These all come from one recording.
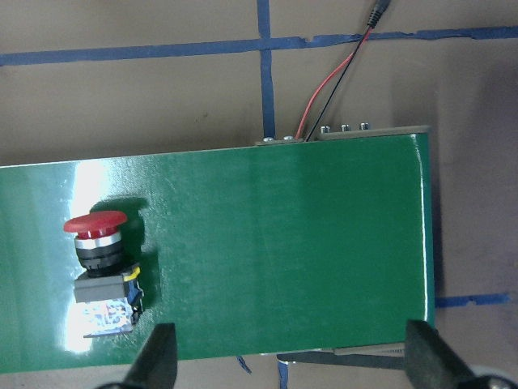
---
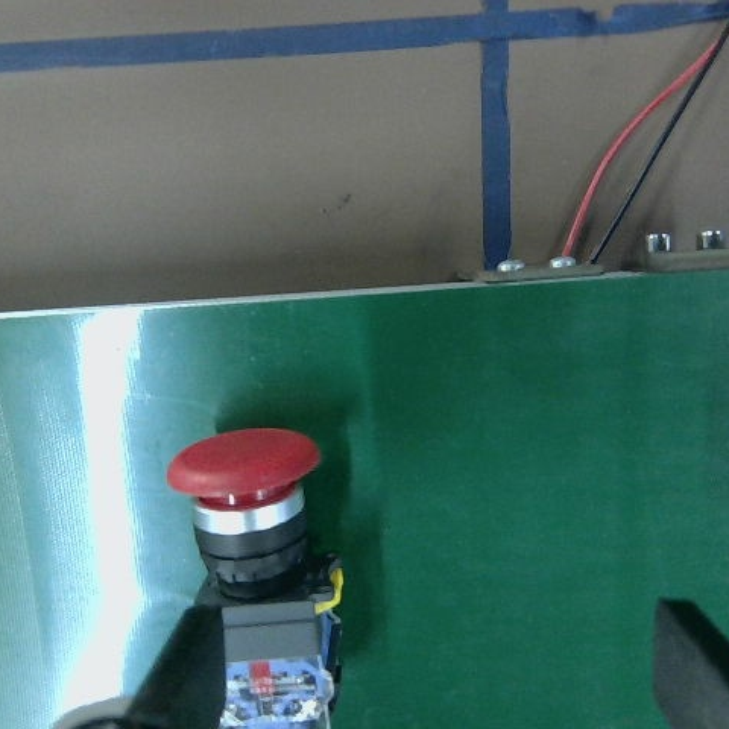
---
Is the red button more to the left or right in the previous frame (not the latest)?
left
